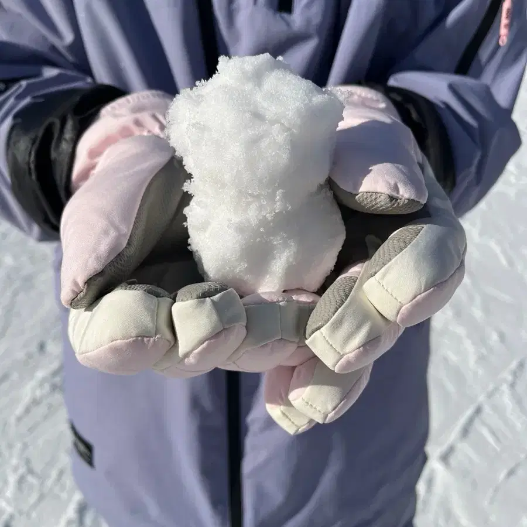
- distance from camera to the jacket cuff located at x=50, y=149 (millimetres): 580
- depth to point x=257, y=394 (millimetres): 629
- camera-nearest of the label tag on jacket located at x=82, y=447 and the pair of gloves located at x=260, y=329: pair of gloves
